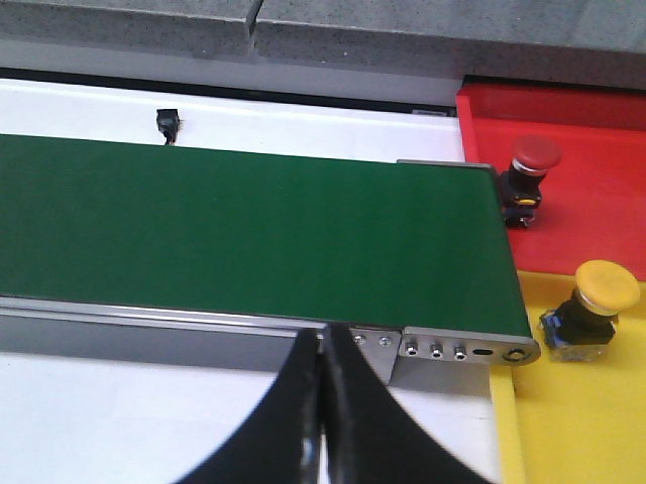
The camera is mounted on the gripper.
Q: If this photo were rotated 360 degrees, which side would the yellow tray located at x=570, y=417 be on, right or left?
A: Right
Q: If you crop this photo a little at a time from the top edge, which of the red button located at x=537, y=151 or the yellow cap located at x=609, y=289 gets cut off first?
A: The red button
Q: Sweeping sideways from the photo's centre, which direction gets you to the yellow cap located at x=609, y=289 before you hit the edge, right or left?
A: Right
